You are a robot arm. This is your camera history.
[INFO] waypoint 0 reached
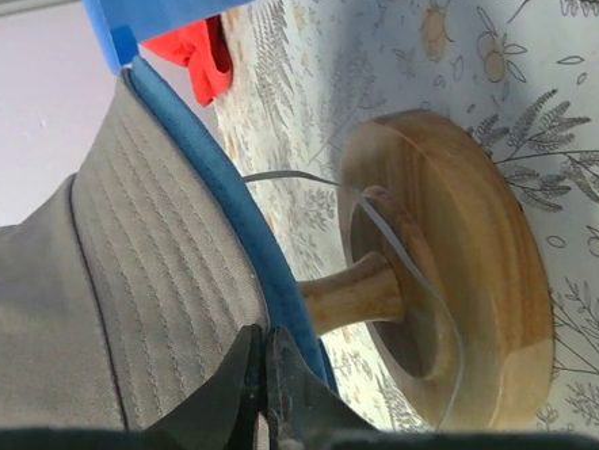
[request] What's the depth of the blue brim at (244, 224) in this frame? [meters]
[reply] 0.162 m
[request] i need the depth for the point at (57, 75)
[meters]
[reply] 0.886 m
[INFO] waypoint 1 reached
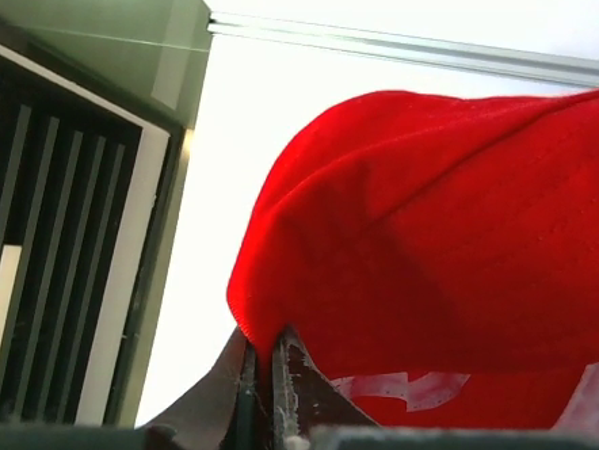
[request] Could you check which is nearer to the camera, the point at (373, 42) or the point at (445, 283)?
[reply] the point at (445, 283)
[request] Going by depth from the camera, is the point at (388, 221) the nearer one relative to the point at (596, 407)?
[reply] yes
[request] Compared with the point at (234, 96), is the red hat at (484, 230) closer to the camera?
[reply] yes
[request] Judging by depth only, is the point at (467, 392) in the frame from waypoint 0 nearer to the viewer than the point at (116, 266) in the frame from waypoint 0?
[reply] no
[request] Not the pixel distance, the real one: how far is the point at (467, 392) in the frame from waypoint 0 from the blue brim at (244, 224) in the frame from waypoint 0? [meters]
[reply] 0.118 m
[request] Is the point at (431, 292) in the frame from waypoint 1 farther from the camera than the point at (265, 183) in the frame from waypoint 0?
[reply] no
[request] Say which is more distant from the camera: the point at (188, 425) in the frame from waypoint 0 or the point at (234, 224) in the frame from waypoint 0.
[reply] the point at (234, 224) in the frame from waypoint 0
